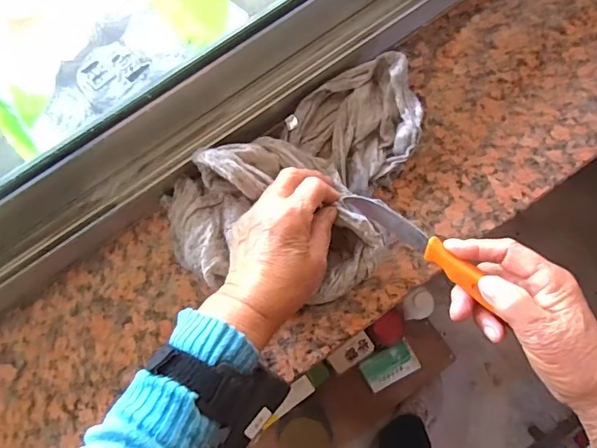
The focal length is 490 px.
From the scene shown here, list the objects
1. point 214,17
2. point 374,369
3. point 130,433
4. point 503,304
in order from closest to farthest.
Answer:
point 130,433, point 503,304, point 214,17, point 374,369

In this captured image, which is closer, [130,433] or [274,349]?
[130,433]

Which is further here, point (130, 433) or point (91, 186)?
point (91, 186)

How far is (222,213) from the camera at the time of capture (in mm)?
441

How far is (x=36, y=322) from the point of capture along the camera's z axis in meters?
0.453

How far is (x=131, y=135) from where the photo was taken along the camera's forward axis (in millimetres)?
462

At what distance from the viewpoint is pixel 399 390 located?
3.657ft

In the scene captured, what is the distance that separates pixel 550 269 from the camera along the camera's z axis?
13.60 inches

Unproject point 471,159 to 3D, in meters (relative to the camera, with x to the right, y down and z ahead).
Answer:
(0.171, -0.063, 0.483)

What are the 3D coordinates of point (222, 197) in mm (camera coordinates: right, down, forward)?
(-69, -24, 447)

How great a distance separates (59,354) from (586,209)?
123.4 centimetres

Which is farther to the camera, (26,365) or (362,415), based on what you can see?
(362,415)

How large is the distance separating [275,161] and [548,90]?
0.291 meters

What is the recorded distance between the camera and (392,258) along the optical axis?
46.9cm

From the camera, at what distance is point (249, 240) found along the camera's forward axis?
385 millimetres

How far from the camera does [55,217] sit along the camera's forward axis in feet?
1.491

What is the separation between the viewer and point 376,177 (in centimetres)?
46.4

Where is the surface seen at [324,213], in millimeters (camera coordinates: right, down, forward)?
(22, -9, 411)

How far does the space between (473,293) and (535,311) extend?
0.047 metres

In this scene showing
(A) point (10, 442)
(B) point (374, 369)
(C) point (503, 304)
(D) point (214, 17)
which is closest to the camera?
(C) point (503, 304)

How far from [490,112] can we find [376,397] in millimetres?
782

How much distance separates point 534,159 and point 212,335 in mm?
353

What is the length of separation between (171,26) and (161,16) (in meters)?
0.017
